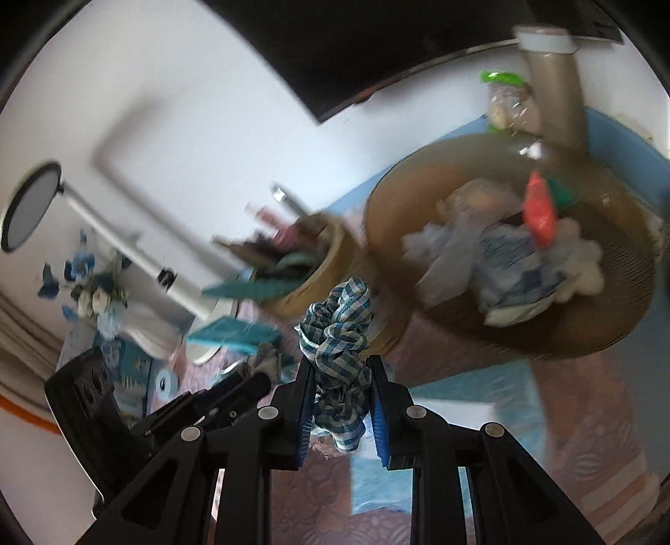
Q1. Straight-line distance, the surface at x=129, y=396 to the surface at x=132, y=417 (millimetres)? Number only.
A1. 61

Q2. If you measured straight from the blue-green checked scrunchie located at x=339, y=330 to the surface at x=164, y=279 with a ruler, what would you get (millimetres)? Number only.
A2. 439

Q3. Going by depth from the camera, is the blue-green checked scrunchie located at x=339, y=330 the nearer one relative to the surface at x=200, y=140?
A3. yep

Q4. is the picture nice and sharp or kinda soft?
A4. a bit soft and hazy

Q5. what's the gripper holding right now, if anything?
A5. it's holding a bunched-up checked cloth that looks like a scrunchie.

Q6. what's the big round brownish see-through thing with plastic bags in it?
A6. a large bowl

